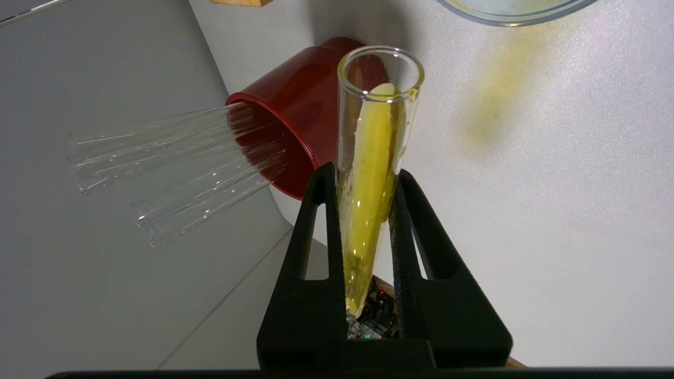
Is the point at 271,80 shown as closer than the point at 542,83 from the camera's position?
No

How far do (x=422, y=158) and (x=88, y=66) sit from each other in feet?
0.97

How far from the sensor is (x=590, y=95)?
16.2 cm

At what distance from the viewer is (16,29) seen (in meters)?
0.25

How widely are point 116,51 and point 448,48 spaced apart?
11.41 inches

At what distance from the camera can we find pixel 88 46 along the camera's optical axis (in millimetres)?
289

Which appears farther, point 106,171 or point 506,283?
point 106,171

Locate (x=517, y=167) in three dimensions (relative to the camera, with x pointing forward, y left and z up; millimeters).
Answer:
(215, -117, 13)

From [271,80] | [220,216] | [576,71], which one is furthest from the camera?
[220,216]

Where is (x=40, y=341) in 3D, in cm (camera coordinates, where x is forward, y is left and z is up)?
(34.6, 30.1, -15.9)

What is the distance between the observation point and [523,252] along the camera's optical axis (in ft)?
0.86

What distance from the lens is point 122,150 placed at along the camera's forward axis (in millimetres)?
342

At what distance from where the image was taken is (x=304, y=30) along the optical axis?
25.7cm

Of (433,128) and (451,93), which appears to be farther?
(433,128)

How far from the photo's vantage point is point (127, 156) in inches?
13.71

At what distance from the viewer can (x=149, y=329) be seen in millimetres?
447

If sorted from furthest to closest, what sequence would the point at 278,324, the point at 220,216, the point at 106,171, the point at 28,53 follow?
the point at 220,216
the point at 106,171
the point at 28,53
the point at 278,324

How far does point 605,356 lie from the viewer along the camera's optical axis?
27.8cm

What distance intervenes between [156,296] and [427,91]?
0.41m

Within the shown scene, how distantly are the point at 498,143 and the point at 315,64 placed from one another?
12.4 centimetres

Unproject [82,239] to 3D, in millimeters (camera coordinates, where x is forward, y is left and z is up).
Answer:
(343, 256, -54)

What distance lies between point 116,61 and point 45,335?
0.29 meters

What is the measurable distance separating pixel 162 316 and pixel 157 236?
0.13m
